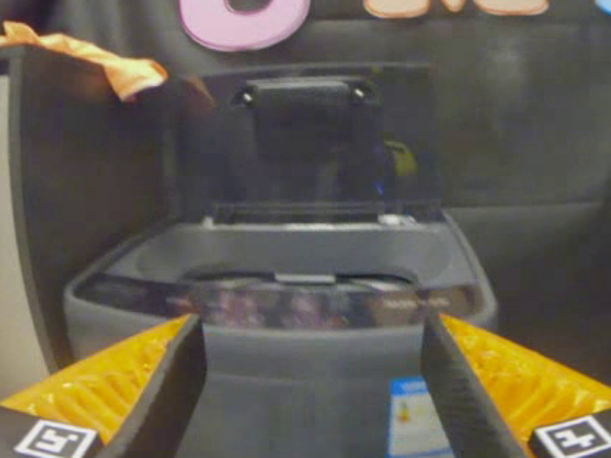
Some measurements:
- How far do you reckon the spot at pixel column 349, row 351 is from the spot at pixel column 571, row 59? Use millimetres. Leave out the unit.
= 695
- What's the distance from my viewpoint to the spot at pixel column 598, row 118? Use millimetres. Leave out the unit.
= 696
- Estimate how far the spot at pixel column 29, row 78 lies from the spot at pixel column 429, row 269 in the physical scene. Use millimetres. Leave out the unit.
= 466
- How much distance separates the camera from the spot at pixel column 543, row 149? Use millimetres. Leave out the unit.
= 732
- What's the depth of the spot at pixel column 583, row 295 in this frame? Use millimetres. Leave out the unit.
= 808
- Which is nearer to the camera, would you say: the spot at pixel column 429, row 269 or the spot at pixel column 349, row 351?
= spot at pixel column 349, row 351
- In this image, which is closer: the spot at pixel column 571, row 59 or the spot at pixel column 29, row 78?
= spot at pixel column 29, row 78
